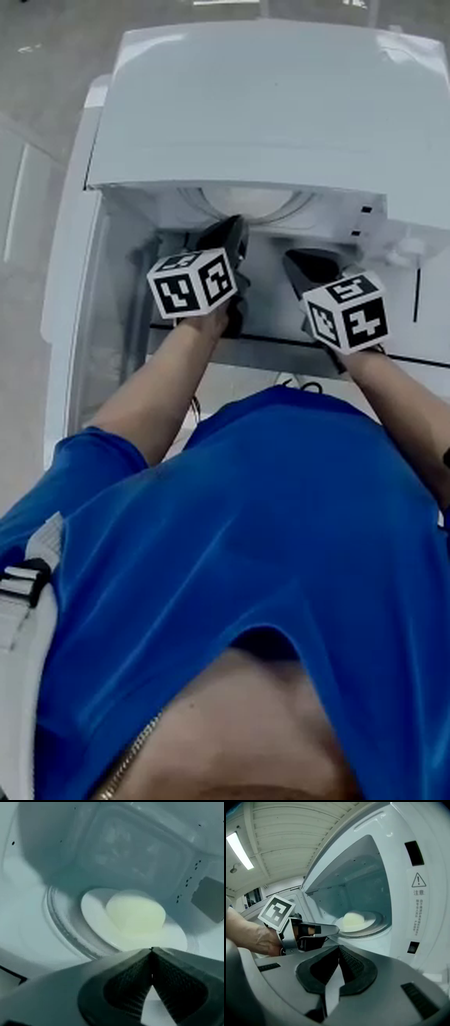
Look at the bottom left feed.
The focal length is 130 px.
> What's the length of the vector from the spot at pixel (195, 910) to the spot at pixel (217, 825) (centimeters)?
17.9
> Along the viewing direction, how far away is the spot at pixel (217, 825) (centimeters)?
10.5
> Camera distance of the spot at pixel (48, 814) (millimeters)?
126
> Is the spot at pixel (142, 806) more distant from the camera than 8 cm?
Yes
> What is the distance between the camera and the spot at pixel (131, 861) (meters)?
0.300
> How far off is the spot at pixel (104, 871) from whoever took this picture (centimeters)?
30.8
